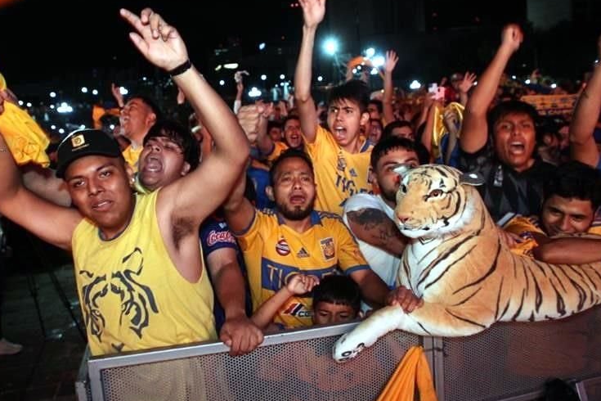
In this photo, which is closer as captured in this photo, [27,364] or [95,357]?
[95,357]

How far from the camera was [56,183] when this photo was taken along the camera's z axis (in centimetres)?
329

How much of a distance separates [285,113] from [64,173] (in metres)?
9.14

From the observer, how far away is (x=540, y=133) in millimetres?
4906

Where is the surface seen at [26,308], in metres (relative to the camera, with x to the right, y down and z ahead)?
(-3.66, 1.45, 6.85)

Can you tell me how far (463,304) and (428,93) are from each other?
727 cm

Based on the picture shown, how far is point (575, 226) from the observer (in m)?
2.80

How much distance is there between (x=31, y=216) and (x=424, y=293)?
1977 mm

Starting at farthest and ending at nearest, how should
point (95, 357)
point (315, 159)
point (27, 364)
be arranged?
1. point (27, 364)
2. point (315, 159)
3. point (95, 357)

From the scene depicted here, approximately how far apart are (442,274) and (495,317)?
310 millimetres

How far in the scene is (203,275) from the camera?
247 centimetres

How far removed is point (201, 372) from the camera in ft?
7.01

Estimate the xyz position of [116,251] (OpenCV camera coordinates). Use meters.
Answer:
(-0.83, 0.23, 2.33)

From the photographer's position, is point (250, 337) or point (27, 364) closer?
point (250, 337)

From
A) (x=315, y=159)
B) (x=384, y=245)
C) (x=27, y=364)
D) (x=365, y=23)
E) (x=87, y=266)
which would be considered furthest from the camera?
(x=365, y=23)

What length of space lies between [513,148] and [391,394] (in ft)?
6.52

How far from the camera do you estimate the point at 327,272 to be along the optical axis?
312 cm

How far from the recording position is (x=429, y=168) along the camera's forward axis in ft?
7.34

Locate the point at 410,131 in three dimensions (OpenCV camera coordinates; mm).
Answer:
(1017, -645, 4991)

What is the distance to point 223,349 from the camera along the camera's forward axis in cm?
211

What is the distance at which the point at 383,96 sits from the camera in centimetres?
872

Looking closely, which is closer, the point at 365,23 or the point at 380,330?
the point at 380,330

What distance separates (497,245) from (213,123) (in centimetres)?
134
